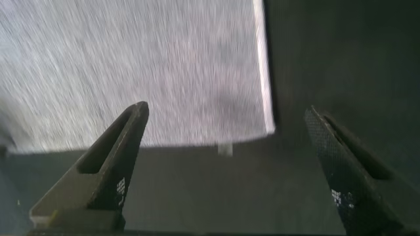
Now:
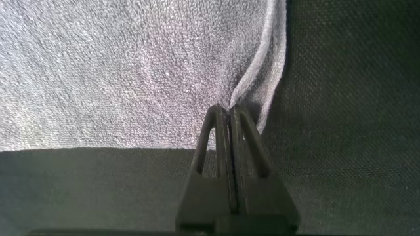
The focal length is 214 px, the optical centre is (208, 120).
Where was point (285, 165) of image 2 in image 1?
[270, 158]
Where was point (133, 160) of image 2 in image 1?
[153, 157]
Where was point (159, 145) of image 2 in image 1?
[174, 143]
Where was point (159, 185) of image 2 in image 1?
[173, 178]
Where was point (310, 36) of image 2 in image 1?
[281, 64]
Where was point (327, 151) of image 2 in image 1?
[301, 146]
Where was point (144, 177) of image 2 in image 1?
[161, 172]
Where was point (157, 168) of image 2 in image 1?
[171, 164]
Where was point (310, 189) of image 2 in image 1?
[291, 177]
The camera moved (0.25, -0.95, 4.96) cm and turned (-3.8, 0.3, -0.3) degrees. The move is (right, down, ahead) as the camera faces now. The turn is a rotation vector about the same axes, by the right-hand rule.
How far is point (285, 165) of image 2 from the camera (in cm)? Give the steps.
Same point in image 1: (270, 158)
Lens distortion: small
Without the rotation = (270, 158) rotated by (3.8, -0.3, 0.3) degrees = (268, 144)
Disparity in y = 144 - 165 = -21 px
Pixels from centre = 144 - 120 = 24 px
Depth = (focal length · move down - pixels from centre · move ahead) / disparity = (214 · (-0.95) - 24 · 4.96) / (-21) = (-203.3 - 119.04) / (-21) = -322.34 / (-21) = 15.3 cm
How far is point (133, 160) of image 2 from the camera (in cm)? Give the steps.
Same point in image 1: (153, 157)
Lens distortion: small
Without the rotation = (153, 157) rotated by (3.8, -0.3, 0.3) degrees = (152, 142)
Disparity in x = 152 - 133 = 19 px
Pixels from centre = 152 - 208 = -56 px
Depth = (focal length · move right - pixels from centre · move ahead) / disparity = (214 · 0.25 - (-56) · 4.96) / 19 = (53.5 - (-277.76)) / 19 = 331.26 / 19 = 17.4 cm
